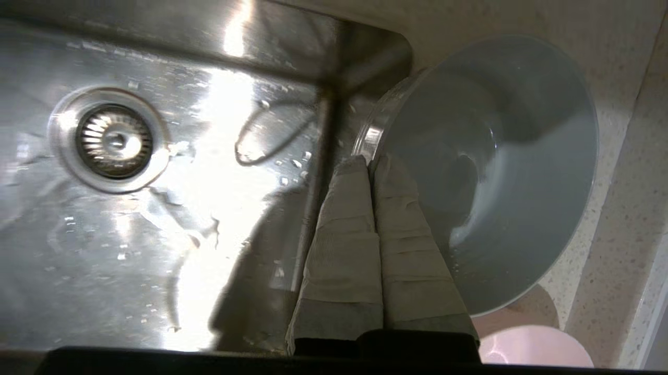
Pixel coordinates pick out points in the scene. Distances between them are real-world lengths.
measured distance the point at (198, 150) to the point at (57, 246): 19.6cm
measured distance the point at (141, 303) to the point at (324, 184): 26.9cm
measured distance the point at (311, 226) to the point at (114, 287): 24.8cm
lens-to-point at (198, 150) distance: 39.5cm
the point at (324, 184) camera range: 41.6cm
